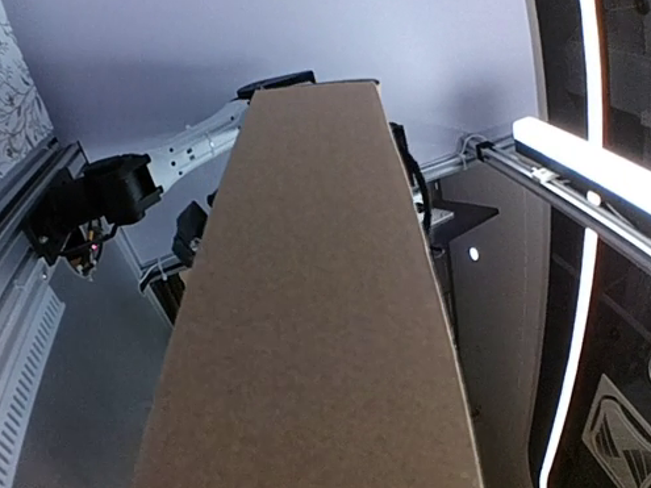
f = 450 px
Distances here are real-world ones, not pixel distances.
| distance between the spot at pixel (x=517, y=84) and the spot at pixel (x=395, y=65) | 29 centimeters. |
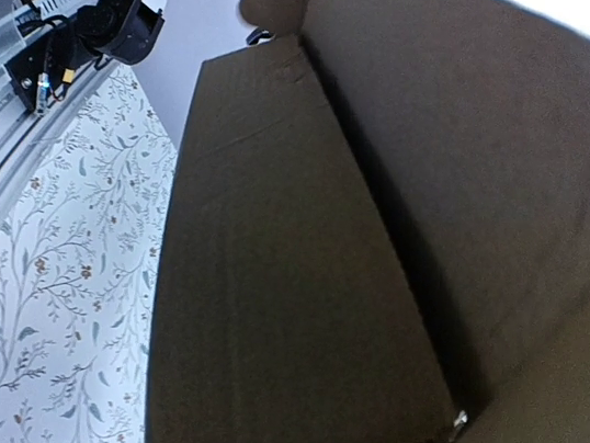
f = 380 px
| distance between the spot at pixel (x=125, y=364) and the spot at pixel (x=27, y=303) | 18 centimeters. |
